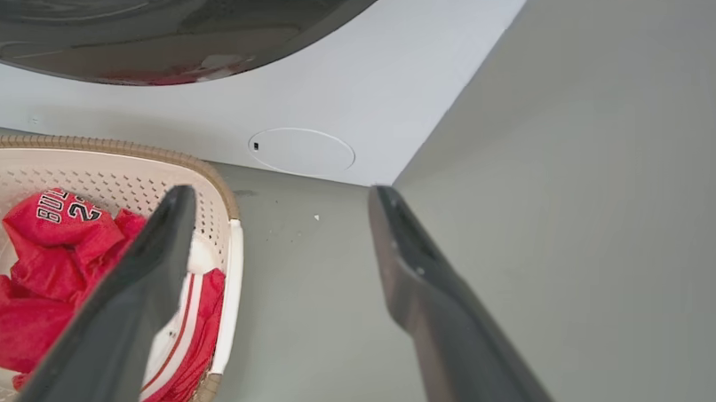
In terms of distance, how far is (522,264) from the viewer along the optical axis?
1.827ft

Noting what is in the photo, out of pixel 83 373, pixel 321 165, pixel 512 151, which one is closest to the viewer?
pixel 83 373

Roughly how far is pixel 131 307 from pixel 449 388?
55 mm

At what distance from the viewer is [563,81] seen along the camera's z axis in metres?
0.69

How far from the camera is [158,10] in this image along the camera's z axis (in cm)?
24.3

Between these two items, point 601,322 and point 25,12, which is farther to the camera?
point 601,322

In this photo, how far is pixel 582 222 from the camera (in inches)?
23.41

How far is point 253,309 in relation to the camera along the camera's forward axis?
0.48 meters

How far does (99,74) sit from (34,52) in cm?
5.0

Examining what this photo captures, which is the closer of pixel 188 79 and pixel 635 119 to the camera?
pixel 188 79

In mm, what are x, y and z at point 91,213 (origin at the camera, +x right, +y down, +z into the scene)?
(-285, 15, 432)

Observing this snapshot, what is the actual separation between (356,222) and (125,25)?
348 millimetres

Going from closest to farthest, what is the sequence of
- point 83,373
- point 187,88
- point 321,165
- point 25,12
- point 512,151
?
point 83,373 < point 25,12 < point 187,88 < point 321,165 < point 512,151

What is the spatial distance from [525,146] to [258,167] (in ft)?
1.17

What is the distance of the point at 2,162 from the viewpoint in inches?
14.44

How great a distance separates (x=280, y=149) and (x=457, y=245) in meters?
0.24

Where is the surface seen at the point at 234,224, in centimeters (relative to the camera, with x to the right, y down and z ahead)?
(-10.4, 2.0, 36.2)

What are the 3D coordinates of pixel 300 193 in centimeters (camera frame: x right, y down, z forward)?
(-7.1, -0.9, 54.3)

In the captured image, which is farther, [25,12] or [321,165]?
[321,165]

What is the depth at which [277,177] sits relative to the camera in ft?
1.79

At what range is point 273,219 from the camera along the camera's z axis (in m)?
0.53

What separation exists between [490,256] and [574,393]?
0.521 feet

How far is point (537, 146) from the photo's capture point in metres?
0.63
